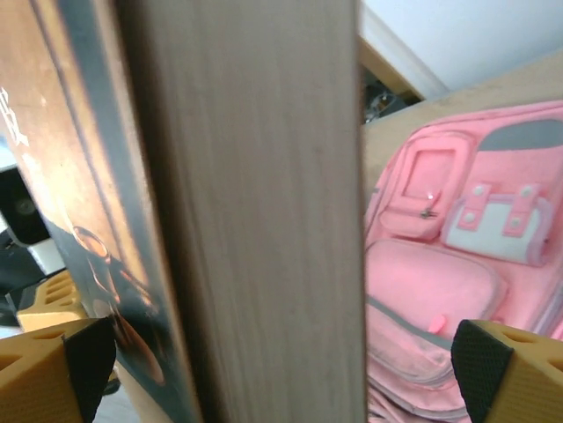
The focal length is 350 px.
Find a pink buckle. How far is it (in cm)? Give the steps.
Location: (526, 197)
Edge pixels: (512, 236), (530, 184)
Span in pixels = √((530 − 512)² + (236 − 184)²) = 55 px
Physical span ≈ 5.5 cm
Depth = focal length × physical span ÷ span in pixels = 350 × 5.5 ÷ 55 = 35.0 cm
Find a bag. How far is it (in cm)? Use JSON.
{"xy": [464, 216], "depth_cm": 40.0}
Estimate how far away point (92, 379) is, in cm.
8.6
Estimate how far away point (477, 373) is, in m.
0.083
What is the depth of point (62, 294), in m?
0.149
